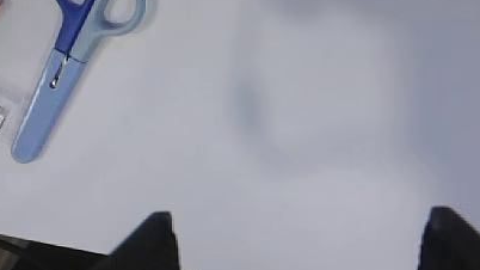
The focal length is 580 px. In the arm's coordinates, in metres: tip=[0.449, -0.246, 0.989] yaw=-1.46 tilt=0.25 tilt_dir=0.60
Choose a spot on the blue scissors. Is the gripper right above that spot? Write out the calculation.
Blue scissors: at (85, 26)
Spot straight below the gripper: (331, 76)
Error right in the picture ≈ -0.131 m
Error up in the picture ≈ 0.026 m
Picture right, in the arm's axes = (cos(yaw), sin(yaw)) = (cos(-1.46), sin(-1.46)) = (0.111, -0.994)
Picture up, in the arm's axes = (-sin(yaw), cos(yaw)) = (0.994, 0.111)
Move = error right × picture right + error up × picture up = -0.131 × (0.111, -0.994) + 0.026 × (0.994, 0.111) = (0.011, 0.133) m
Target = tip + move = (0.449, -0.246) + (0.011, 0.133) = (0.460, -0.113) m
Distance to move = √(0.011² + 0.133²) = 0.133 m
Lined up (within 0.02 m)? 0.133 ≥ 0.02, so no
